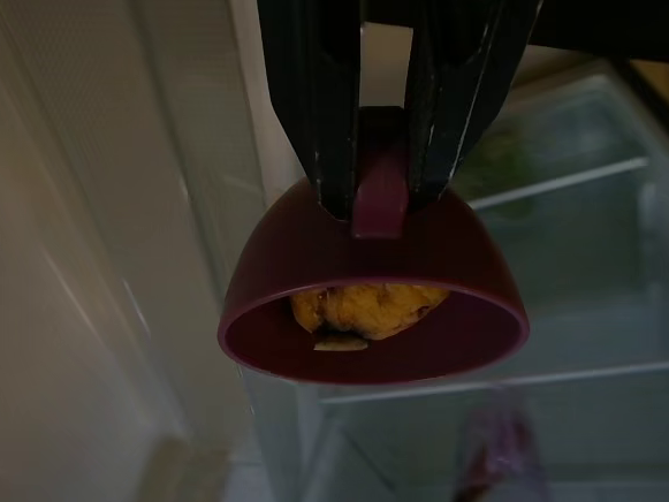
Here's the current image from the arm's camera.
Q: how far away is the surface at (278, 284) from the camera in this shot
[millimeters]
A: 102 mm
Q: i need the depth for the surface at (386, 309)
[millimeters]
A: 149 mm
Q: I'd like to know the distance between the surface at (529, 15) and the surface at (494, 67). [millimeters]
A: 8 mm
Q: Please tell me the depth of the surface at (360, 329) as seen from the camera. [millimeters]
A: 156 mm
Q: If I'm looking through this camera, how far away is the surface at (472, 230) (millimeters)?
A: 106 mm
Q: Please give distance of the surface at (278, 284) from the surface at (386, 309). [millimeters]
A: 57 mm
